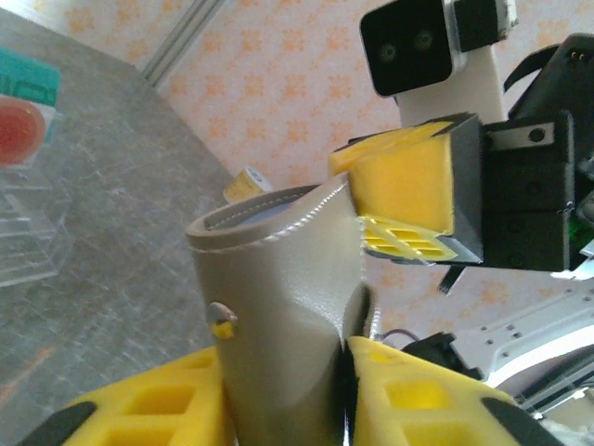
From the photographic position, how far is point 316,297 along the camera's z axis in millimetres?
75

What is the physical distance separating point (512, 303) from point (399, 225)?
66.8 centimetres

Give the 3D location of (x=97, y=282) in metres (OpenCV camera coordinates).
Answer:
(-0.167, 0.051, 0.311)

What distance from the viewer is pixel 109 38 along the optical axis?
2.324 ft

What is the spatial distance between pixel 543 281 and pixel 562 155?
0.61 meters

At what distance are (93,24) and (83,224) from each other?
0.51 m

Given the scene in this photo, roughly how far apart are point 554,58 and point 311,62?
0.59 meters

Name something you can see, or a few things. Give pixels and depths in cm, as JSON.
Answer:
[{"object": "card holder", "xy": [278, 269], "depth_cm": 6.5}]

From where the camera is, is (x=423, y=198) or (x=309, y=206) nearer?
(x=309, y=206)

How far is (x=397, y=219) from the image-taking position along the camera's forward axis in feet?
0.38

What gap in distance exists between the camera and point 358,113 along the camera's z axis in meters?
0.72

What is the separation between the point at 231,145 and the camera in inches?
32.18

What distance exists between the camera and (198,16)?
31.03 inches

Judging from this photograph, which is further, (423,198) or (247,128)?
(247,128)

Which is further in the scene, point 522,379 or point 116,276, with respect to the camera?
point 522,379

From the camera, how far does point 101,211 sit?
0.38 meters

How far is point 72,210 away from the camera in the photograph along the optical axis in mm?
350

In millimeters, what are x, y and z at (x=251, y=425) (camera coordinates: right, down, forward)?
(-8, 39, 70)
